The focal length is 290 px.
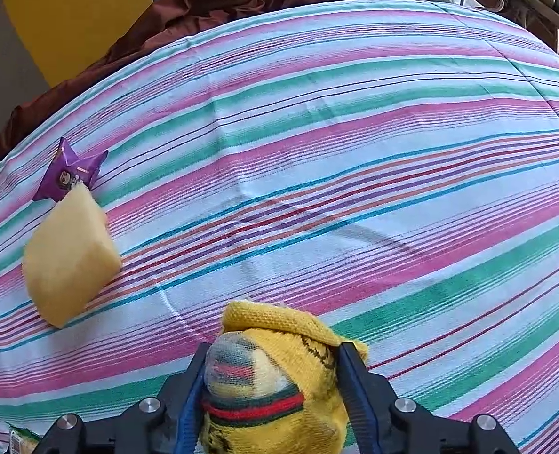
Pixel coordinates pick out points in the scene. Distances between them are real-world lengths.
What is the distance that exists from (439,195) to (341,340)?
0.10 meters

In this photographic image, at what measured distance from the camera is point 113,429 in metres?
0.06

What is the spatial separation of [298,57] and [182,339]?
0.23 metres

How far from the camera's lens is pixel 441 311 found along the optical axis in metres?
0.12

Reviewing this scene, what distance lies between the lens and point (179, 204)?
0.17m

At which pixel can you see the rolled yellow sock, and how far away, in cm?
(276, 396), 7.7 cm

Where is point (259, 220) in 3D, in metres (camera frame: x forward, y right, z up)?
(0.156, -0.010, 0.004)

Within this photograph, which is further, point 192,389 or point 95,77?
point 95,77

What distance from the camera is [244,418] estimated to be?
7.3cm

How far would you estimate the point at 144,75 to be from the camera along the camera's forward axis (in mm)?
252

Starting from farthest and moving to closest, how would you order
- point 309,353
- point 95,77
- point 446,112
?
point 95,77 > point 446,112 > point 309,353

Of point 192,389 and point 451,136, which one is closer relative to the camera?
point 192,389

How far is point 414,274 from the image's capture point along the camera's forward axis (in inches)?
5.15

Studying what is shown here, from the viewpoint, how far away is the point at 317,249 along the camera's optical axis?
0.14 meters

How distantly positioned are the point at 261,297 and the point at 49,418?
17.2 cm

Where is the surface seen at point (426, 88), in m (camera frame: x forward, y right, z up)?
(0.190, 0.115, 0.114)

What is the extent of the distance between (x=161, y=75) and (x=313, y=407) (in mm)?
300

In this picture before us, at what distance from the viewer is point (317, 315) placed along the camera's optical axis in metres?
0.13
